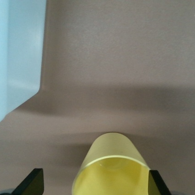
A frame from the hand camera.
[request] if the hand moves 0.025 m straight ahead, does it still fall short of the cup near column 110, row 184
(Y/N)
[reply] Y
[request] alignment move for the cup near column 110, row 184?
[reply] right 0.014 m; down 0.027 m
